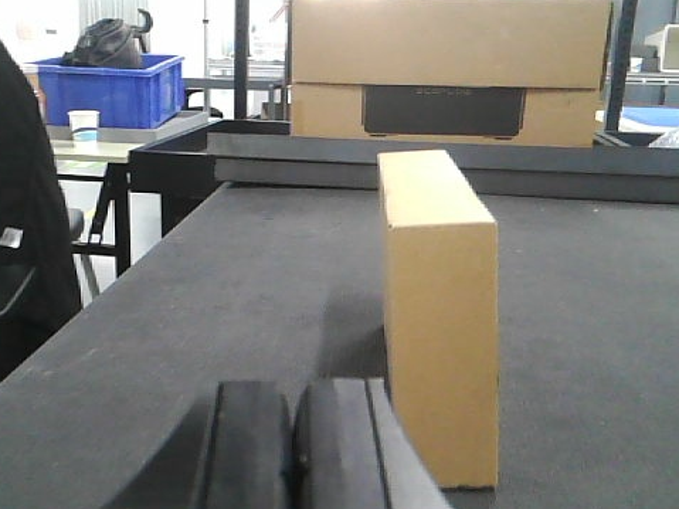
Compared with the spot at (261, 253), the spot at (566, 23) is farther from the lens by 254 millimetres.
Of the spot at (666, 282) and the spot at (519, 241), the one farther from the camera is the spot at (519, 241).
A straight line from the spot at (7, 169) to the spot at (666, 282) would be 950 millimetres long.
